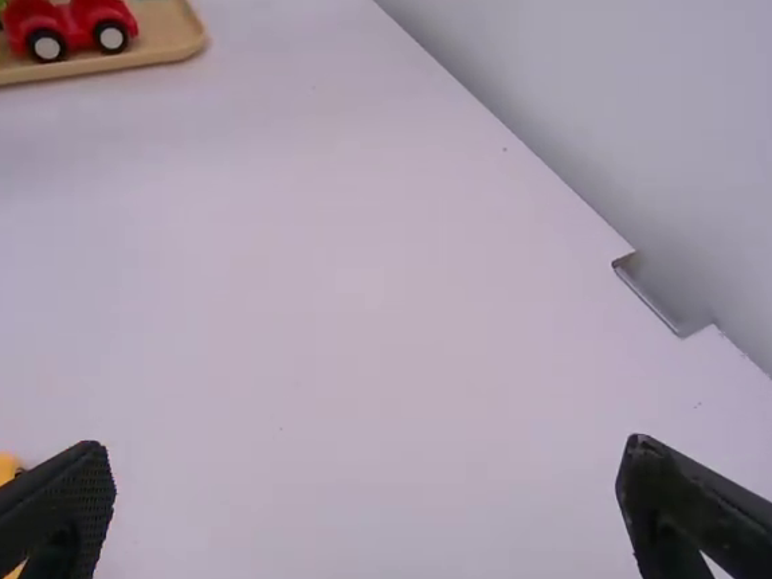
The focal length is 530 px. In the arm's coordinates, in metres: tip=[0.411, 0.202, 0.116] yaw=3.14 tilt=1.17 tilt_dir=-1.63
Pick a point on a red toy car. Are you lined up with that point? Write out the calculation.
Red toy car: pixel (46, 30)
Spot straight below the gripper: below the image
Error right in the image ≈ -0.228 m
Error up in the image ≈ 0.363 m
Image right, in the arm's axes = (cos(yaw), sin(yaw)) = (cos(3.14), sin(3.14)) = (-1.000, 0.002)
Image up, in the arm's axes = (-sin(yaw), cos(yaw)) = (-0.002, -1.000)
Move = error right * image right + error up * image up = -0.228 * (-1.000, 0.002) + 0.363 * (-0.002, -1.000) = (0.227, -0.363) m
New position = tip + move = (0.411, 0.202) + (0.227, -0.363) = (0.638, -0.161) m
Length of the move = sqrt(0.227^2 + (-0.363)^2) = 0.428 m
Lined up (within 0.02 m)? 0.428 >= 0.02, so no
